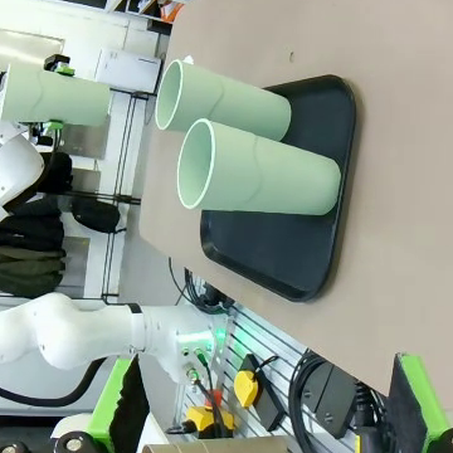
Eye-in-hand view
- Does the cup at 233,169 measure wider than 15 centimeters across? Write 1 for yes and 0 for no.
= 0
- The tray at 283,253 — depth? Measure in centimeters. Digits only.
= 56.7
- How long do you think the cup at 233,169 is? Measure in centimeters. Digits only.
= 17.1
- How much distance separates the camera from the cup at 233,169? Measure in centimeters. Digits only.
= 40.4
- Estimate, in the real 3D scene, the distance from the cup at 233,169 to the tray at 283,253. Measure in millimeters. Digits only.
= 190
